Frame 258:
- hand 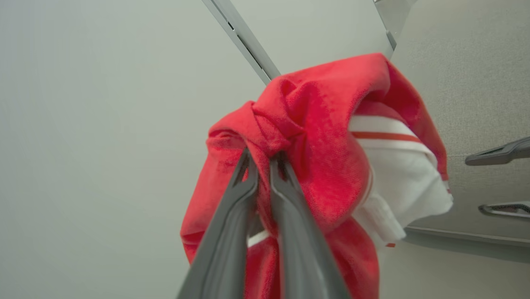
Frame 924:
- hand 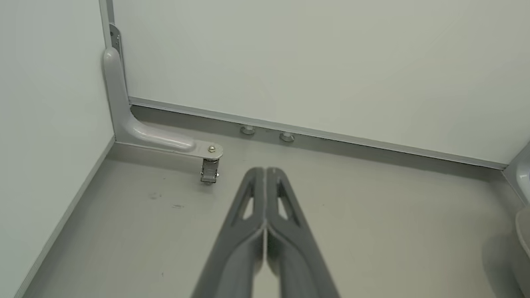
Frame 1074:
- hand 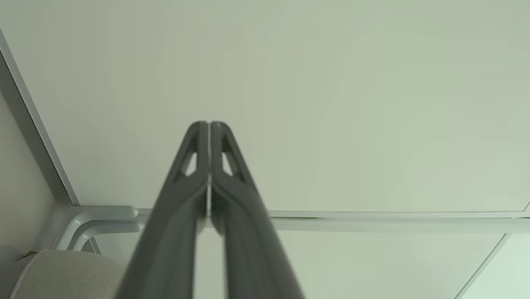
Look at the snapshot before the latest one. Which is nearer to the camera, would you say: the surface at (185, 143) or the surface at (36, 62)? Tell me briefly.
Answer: Going with the surface at (36, 62).
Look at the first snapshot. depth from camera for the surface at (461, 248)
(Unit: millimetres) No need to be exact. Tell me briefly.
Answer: About 597 mm from the camera.
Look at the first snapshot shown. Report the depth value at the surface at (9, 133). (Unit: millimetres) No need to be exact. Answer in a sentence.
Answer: That's 336 mm.
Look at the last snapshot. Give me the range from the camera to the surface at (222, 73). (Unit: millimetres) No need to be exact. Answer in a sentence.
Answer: I'd say 615 mm.
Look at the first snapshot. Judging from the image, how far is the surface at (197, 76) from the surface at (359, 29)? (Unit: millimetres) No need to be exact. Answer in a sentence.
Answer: It's about 958 mm.
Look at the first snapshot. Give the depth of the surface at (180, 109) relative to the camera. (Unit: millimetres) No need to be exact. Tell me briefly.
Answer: Maybe 540 mm.
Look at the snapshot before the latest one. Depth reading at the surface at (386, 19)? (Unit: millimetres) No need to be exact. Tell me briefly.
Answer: Close to 594 mm.
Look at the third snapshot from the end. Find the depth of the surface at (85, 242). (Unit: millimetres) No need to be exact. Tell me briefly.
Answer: About 404 mm.
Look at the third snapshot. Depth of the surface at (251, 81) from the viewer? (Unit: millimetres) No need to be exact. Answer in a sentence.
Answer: It's 630 mm away.
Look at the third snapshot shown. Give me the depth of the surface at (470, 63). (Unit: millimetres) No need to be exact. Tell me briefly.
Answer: About 626 mm.
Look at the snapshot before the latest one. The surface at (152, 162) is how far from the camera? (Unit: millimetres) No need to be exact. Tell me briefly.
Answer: Roughly 691 mm.
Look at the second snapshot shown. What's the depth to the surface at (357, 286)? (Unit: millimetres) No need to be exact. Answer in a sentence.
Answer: The surface at (357, 286) sits about 568 mm away.
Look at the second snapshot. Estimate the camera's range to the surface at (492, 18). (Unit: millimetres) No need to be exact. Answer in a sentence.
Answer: Its depth is about 588 mm.
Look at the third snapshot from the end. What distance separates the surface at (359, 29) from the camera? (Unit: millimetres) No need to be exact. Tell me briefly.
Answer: 1134 mm or so.
